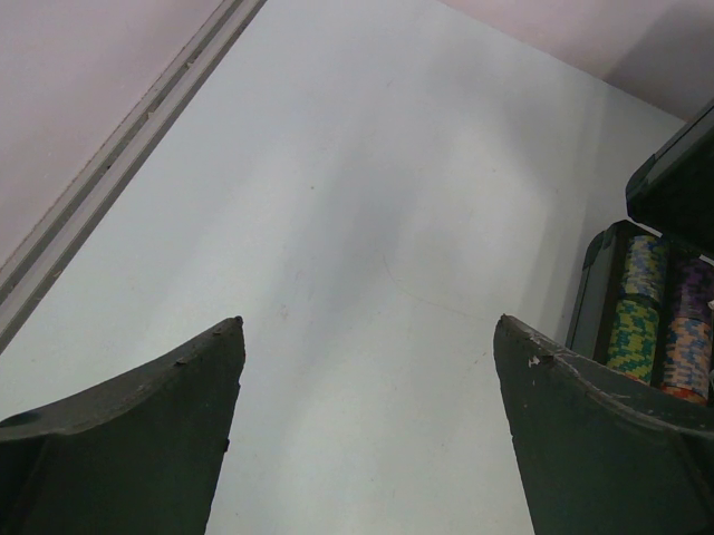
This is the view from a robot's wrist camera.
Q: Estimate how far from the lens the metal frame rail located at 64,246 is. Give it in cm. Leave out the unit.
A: 39.5
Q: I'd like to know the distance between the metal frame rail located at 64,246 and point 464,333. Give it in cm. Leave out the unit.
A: 34.5
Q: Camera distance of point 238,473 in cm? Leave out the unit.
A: 35.0
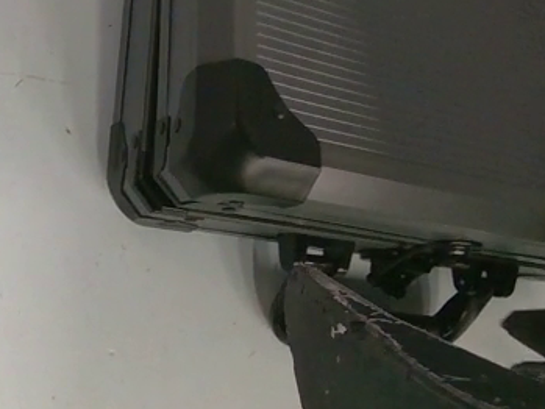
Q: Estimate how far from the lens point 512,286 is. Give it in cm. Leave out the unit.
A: 43.4
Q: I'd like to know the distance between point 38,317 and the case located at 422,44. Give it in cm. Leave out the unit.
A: 22.6
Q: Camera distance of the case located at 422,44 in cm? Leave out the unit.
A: 34.0
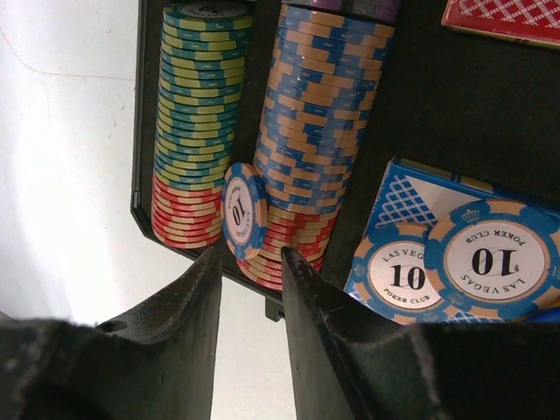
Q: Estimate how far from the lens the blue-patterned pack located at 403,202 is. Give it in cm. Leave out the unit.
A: 13.0
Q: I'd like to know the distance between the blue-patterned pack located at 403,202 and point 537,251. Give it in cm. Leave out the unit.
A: 4.0
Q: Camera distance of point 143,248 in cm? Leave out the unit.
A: 28.6
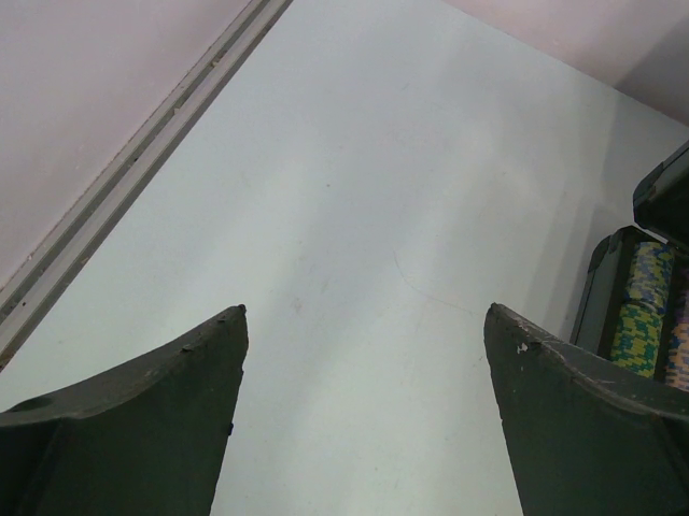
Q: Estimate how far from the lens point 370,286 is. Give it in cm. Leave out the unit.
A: 42.5
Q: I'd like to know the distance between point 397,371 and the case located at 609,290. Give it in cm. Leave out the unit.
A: 20.9
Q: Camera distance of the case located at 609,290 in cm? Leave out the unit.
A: 41.1
